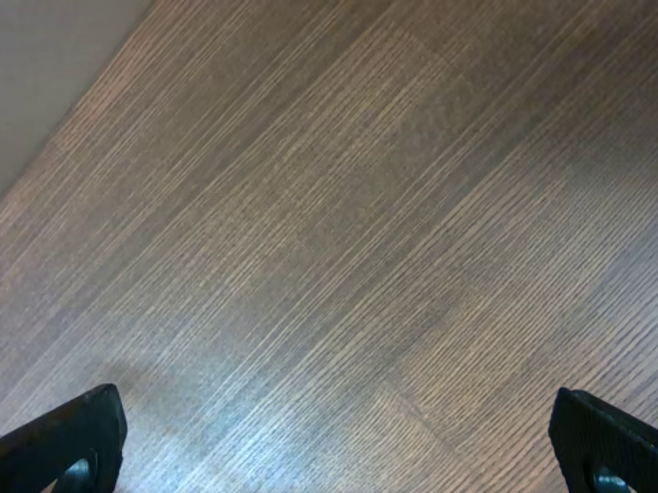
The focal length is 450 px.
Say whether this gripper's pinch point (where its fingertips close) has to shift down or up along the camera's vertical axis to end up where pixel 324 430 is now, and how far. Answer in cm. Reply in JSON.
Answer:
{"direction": "down", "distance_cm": 7.8}

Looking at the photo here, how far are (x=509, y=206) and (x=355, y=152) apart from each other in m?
0.099

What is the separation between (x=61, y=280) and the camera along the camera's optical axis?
314 mm

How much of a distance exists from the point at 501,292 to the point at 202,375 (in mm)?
194

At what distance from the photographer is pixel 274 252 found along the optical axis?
0.286 meters

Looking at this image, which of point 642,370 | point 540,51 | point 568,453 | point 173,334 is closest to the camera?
point 568,453

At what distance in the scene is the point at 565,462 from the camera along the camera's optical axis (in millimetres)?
89

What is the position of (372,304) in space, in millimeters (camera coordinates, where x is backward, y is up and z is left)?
(-271, -36, -27)

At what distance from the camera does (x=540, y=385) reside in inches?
9.82

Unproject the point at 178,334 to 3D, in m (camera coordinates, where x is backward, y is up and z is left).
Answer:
(-0.295, -0.058, 0.098)

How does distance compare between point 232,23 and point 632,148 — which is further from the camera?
point 232,23

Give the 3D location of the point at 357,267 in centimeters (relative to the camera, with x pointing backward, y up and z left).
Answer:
(-27.5, -1.3, -1.8)

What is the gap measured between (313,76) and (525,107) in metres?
0.134

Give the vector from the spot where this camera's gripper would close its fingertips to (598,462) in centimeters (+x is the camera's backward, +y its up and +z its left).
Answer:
(1.7, -0.5, -4.5)

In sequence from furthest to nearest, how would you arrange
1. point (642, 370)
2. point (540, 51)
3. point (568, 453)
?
point (540, 51)
point (642, 370)
point (568, 453)

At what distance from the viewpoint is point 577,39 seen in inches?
10.11

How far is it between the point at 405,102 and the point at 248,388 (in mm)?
205

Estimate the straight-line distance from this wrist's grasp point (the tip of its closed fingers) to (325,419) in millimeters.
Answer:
192

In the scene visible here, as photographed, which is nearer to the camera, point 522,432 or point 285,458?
point 522,432

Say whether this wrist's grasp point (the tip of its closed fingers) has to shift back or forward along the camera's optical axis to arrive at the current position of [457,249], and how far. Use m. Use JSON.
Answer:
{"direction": "forward", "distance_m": 0.168}

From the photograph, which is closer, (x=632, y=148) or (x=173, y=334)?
(x=632, y=148)

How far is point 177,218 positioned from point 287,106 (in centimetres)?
10.4

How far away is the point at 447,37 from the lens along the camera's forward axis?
27.2cm

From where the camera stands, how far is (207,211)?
29.6cm

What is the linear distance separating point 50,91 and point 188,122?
91mm

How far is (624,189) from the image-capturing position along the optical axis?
0.809ft

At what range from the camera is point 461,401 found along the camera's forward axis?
0.257 meters
